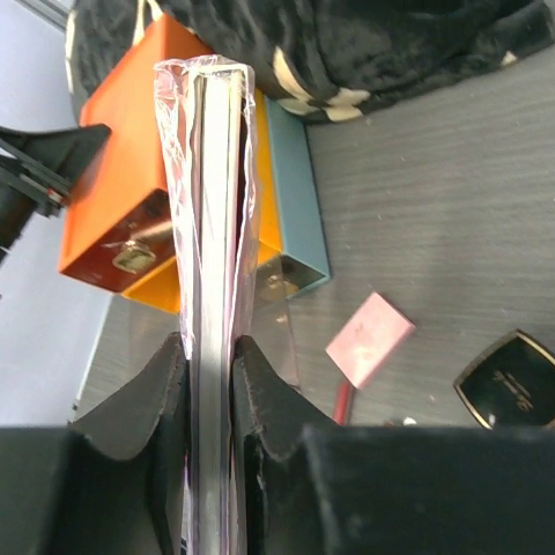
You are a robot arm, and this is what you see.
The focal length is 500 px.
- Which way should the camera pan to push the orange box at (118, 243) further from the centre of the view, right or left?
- Right
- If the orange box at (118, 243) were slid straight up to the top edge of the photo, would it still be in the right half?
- No
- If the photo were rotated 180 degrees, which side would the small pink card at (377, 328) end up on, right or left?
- Left
